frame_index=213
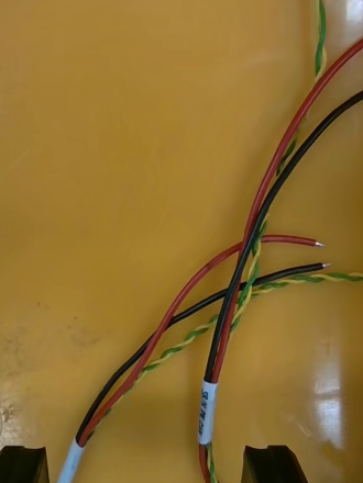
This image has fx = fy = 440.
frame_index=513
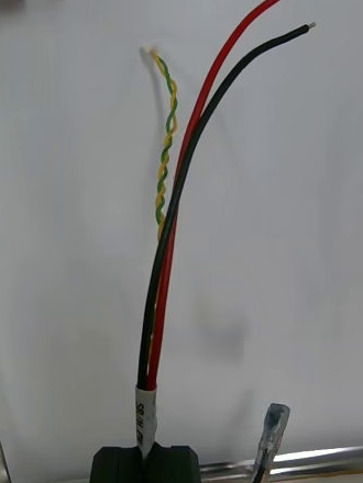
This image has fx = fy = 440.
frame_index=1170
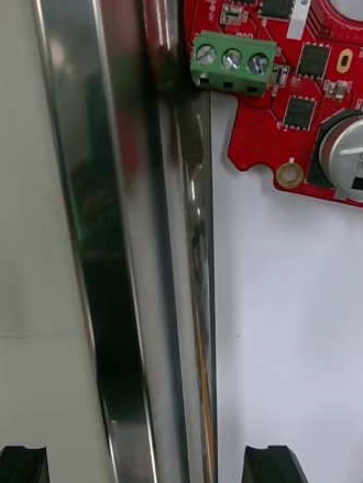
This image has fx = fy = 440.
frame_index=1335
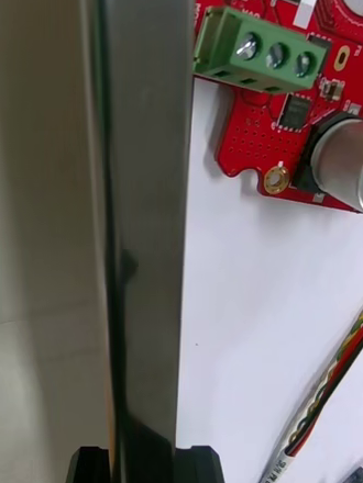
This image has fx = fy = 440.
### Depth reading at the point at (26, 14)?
7.4 cm.

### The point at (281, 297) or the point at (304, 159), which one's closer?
The point at (304, 159).

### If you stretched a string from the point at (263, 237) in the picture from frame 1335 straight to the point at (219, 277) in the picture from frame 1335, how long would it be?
1.8 cm.

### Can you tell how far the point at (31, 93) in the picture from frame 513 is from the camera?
14.4 cm.

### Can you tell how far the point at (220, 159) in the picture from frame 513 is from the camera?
15.4 cm.

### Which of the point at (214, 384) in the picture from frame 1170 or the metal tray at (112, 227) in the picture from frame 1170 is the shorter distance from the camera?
The metal tray at (112, 227) in the picture from frame 1170.

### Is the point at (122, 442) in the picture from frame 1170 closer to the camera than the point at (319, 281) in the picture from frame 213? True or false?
True.

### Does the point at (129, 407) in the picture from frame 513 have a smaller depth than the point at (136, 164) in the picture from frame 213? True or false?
False.

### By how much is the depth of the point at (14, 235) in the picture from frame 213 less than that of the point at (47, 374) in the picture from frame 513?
5.8 cm.

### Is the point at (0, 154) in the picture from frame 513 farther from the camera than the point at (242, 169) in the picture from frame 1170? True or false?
True.

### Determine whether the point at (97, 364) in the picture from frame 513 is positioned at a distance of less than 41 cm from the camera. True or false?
True.

